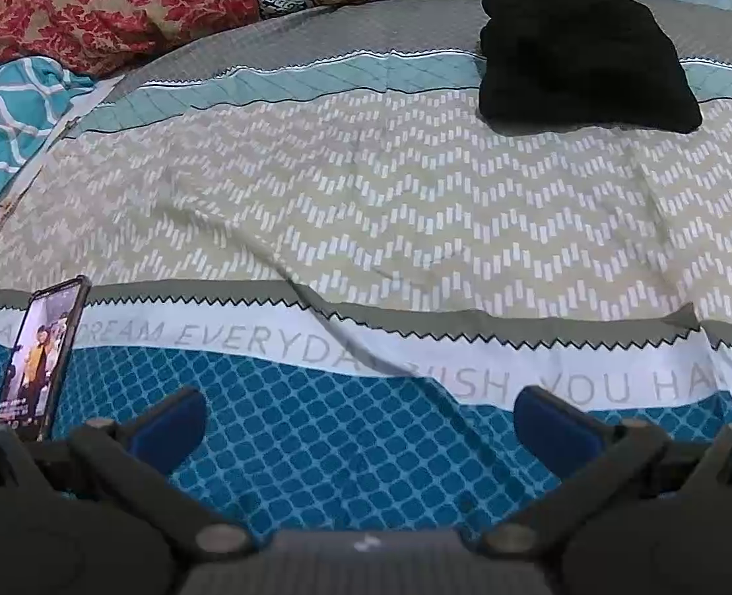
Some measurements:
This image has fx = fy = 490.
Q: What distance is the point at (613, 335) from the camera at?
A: About 0.256 m.
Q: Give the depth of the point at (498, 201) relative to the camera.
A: About 0.340 m.
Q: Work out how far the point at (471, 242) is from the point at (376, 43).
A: About 0.333 m.
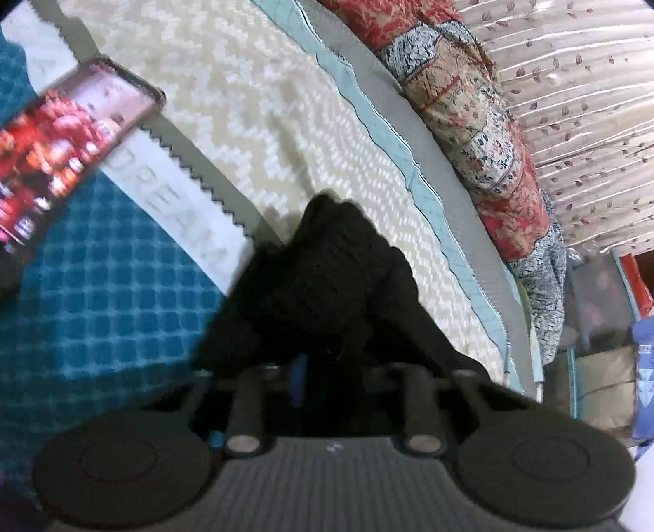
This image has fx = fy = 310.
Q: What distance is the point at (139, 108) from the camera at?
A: About 0.144 m.
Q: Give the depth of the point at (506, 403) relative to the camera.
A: About 0.071 m.
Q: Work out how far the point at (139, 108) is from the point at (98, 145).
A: About 0.039 m.
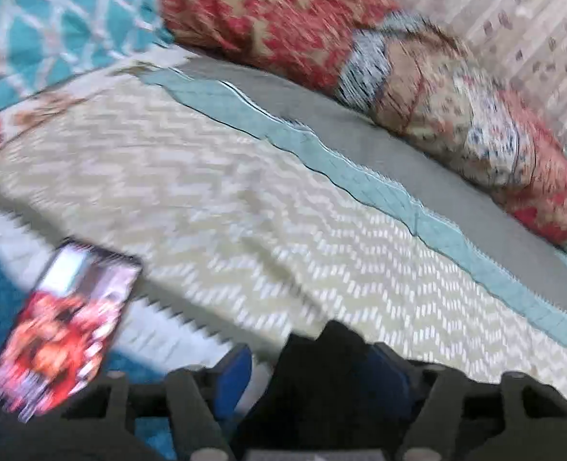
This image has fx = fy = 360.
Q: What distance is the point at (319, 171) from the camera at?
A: About 0.446 m.
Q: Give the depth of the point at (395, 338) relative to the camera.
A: About 0.296 m.
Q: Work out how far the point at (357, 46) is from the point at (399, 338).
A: About 0.532 m.
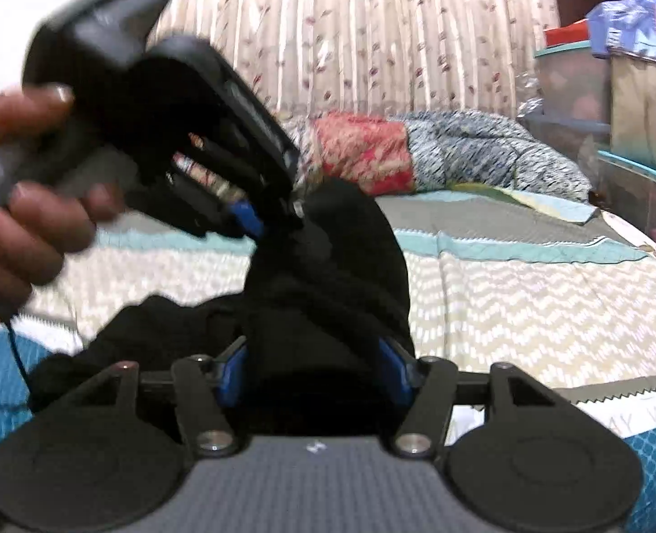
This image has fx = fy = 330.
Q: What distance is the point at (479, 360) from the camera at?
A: About 0.273 m.
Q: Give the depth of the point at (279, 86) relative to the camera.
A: About 1.261 m.
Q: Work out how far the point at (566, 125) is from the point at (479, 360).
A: About 1.026 m.
